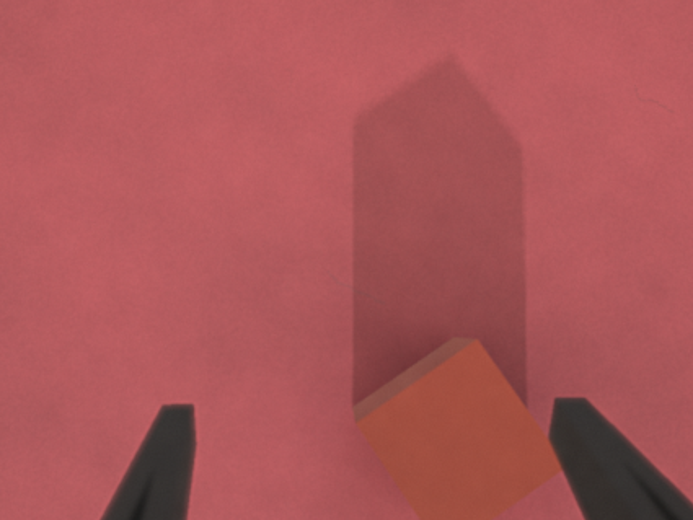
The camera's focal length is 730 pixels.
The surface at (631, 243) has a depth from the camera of 143 millimeters.
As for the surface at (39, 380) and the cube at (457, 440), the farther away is the surface at (39, 380).
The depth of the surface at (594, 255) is 143 millimeters.
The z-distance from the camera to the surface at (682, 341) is 141 millimeters.
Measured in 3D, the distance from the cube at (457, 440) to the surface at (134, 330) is 65 millimeters.
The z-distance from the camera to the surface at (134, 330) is 140 millimeters.
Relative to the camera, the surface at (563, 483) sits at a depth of 139 millimeters.
